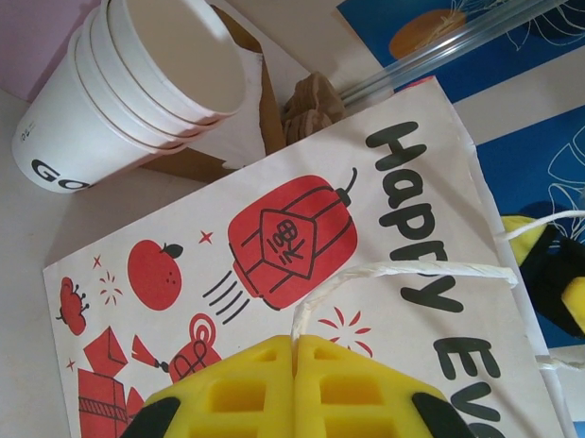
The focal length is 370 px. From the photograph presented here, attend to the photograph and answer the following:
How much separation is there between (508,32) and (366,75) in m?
0.305

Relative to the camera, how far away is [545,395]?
108 mm

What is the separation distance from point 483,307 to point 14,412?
0.256 metres

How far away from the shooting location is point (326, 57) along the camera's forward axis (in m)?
0.793

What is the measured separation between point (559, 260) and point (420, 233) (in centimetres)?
22.8

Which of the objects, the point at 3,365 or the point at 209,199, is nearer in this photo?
the point at 209,199

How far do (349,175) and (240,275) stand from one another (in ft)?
0.209

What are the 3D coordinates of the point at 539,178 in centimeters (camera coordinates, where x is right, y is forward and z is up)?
(48.2, 72.3, 7.9)

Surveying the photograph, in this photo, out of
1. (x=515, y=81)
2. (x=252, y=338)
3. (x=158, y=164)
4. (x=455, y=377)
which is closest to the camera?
(x=455, y=377)

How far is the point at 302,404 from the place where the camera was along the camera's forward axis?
61 millimetres

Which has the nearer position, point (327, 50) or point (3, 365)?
point (3, 365)

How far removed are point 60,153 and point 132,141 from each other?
0.059 meters

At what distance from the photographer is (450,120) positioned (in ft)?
0.440

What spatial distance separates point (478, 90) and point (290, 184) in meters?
0.800

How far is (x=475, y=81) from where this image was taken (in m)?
0.803

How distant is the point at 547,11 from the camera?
741 millimetres

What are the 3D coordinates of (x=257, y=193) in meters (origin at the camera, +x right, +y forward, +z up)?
(-0.016, 0.165, 0.011)

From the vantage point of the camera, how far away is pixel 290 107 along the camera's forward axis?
2.008ft

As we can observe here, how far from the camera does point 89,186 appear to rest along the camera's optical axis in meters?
0.276

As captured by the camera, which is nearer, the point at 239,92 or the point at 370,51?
the point at 239,92

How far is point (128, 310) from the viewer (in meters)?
0.198

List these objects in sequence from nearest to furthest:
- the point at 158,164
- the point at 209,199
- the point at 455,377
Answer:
the point at 455,377, the point at 209,199, the point at 158,164

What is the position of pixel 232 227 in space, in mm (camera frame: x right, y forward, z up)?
(-27, 168, -4)
